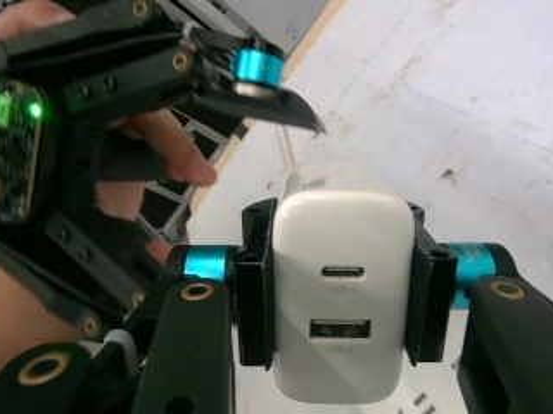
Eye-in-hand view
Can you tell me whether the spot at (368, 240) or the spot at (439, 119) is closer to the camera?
The spot at (368, 240)
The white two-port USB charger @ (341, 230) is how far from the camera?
8.1 cm
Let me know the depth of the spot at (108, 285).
13.9 cm
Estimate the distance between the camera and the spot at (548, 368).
4.9 cm
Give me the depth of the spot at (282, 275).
8.4 cm
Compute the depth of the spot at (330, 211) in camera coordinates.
8.0 cm
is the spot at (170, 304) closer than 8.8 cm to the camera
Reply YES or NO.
YES
